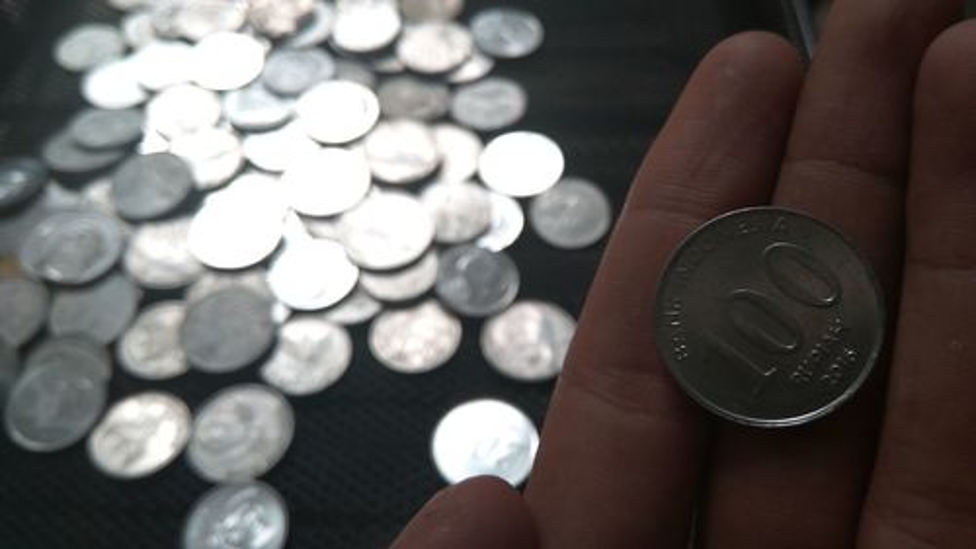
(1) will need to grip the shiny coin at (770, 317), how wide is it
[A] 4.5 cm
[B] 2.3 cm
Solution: [B] 2.3 cm
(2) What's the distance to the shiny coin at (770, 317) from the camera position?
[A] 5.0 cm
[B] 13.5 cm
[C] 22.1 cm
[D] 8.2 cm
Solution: [B] 13.5 cm
